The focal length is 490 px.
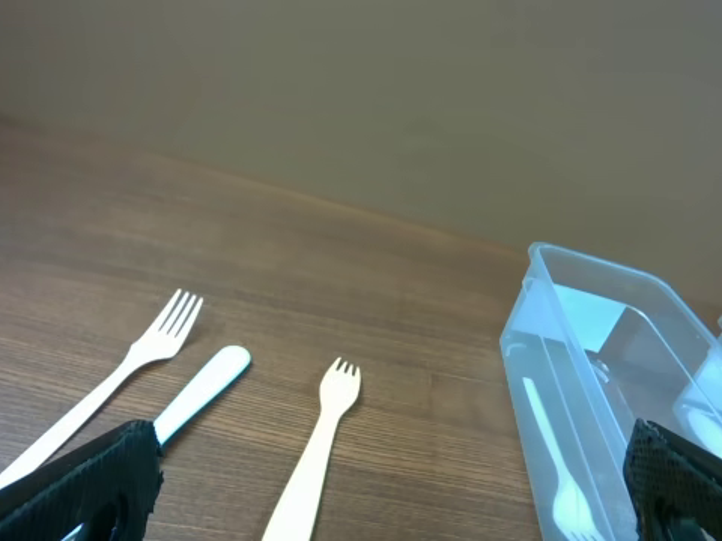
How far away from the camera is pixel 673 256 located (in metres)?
0.626

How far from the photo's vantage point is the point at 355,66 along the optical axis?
0.544 m

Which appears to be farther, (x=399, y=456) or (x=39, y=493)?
(x=399, y=456)

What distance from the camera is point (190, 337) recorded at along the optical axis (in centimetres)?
35.6

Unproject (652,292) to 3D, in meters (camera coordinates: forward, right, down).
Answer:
(0.407, 0.254, 0.019)

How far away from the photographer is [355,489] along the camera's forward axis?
0.282 metres

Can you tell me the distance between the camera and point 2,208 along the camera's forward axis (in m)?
0.433

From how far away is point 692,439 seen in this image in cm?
36.8

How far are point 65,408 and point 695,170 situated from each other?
670mm

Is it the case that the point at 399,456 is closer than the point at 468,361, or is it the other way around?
the point at 399,456

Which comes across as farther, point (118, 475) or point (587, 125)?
point (587, 125)

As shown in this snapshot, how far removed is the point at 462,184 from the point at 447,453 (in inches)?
14.52

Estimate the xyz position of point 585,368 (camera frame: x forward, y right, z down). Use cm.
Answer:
(27.5, 13.1, 5.7)

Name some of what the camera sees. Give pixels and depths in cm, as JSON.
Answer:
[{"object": "forks", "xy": [116, 382], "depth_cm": 30.6}]

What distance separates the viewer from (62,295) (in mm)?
360

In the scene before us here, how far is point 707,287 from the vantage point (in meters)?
0.647

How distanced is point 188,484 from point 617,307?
0.369 m

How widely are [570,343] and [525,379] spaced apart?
0.082 meters
